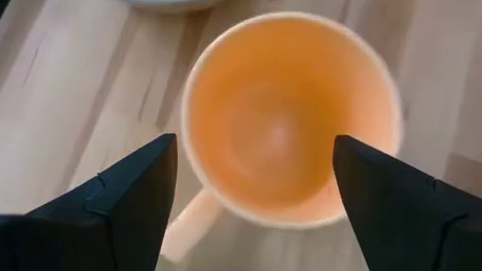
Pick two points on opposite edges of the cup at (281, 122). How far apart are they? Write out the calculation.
Actual size ≈ 8.7 cm
Edge pixels: (184, 147), (397, 94)
Size in the image = √((397 - 184)² + (147 - 94)²) = 219 px
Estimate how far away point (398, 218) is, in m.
0.074
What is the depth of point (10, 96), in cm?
22.8
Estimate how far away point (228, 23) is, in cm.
24.0
